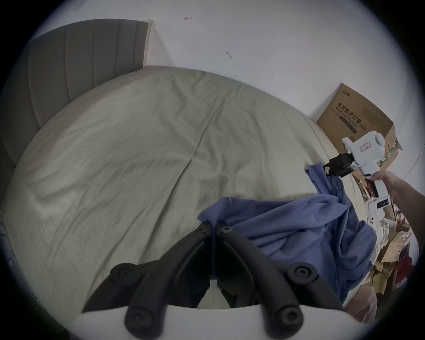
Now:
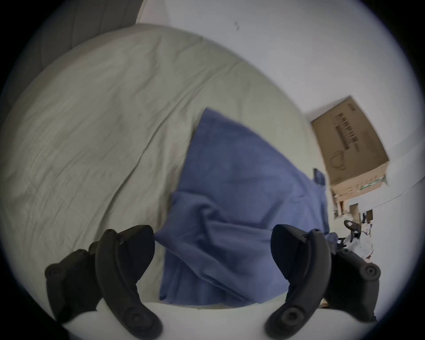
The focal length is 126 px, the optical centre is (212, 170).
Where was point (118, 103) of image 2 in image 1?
[167, 121]
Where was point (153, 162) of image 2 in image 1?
[206, 153]
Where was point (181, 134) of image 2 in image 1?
[220, 137]
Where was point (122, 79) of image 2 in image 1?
[161, 106]
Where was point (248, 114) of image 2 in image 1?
[261, 122]
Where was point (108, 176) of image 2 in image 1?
[172, 163]
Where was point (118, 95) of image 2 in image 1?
[164, 116]
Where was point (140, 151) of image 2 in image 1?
[194, 147]
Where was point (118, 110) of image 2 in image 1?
[168, 124]
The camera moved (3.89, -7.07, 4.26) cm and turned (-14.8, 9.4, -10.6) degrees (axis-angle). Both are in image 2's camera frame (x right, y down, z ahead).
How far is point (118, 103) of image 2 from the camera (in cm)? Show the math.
In image 1: (167, 121)
Lens distortion: too large to triangulate
Depth ≈ 13.4 cm
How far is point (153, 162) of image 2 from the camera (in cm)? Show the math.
In image 1: (206, 153)
Lens distortion: small
Corrected for the turn = (206, 153) rotated by (14.8, -9.4, 10.6) degrees = (190, 114)
Shift in y = 114 - 162 = -48 px
Pixels from centre = 114 - 170 = -56 px
Depth = (focal length · move down - pixels from centre · move ahead) / shift = (126 · (-7.07) - (-56) · 4.26) / (-48) = (-890.82 - (-238.56)) / (-48) = -652.26 / (-48) = 13.6 cm
